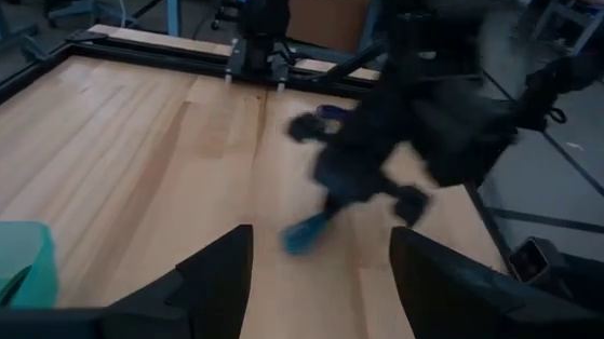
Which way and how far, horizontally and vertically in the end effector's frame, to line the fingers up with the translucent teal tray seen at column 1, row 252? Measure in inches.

It's 11.7 in left and 4.8 in down.

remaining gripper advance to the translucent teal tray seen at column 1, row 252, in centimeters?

19.7 cm along the approach axis.

